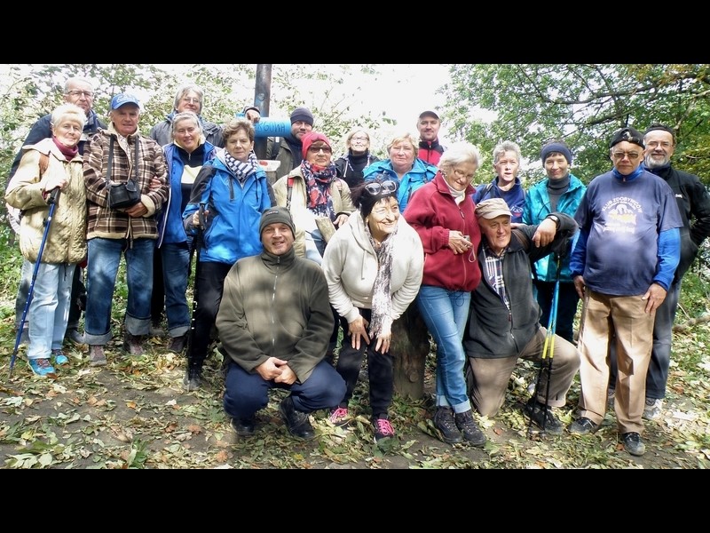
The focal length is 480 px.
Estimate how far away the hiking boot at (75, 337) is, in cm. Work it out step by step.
Endpoints: (65, 336), (83, 336)
Physical span: about 19.4 cm
Apparent span = 83 - 65 = 18 px
Depth = focal length * physical span / apparent span = 480 * 19.4 / 18 = 517.3 cm
